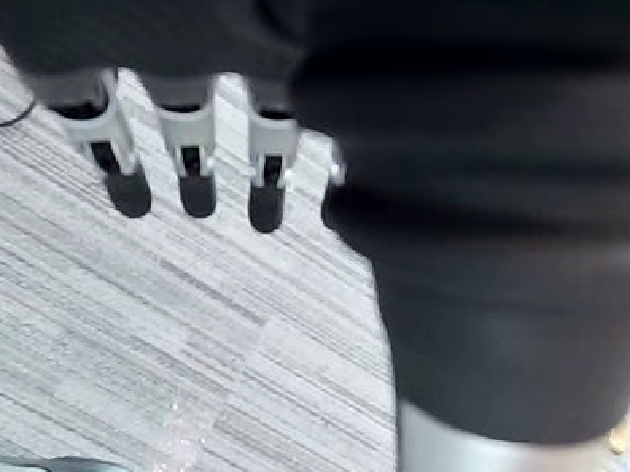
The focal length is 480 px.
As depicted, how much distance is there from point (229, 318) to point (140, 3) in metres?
0.55

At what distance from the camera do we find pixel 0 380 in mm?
483

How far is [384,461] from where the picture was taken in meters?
0.61

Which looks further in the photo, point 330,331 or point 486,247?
point 330,331

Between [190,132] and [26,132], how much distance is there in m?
0.53

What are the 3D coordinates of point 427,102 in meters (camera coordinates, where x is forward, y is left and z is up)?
(0.051, -0.011, 0.013)

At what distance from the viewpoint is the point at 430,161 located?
0.05m

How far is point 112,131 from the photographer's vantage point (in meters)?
0.14

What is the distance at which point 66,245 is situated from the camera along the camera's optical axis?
0.55 metres

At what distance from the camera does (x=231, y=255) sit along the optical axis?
0.61 meters

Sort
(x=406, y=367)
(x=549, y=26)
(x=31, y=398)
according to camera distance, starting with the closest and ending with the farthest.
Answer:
(x=549, y=26), (x=406, y=367), (x=31, y=398)

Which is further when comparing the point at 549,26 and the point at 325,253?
the point at 325,253

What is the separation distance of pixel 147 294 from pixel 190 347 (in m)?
0.08

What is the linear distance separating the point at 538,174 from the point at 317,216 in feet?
2.06

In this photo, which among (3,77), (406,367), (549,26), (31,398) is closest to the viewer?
(549,26)

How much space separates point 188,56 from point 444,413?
0.196 feet

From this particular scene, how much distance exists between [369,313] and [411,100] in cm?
62.7

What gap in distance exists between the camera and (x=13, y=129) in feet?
1.91

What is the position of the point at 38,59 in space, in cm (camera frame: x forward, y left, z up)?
(7.5, 4.3, 2.8)

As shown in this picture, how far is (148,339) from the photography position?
53.8cm

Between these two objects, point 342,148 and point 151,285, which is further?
point 151,285

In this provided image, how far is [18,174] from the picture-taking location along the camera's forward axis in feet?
1.84

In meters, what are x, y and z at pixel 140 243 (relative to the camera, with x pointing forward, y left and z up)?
(0.570, 0.214, -0.009)
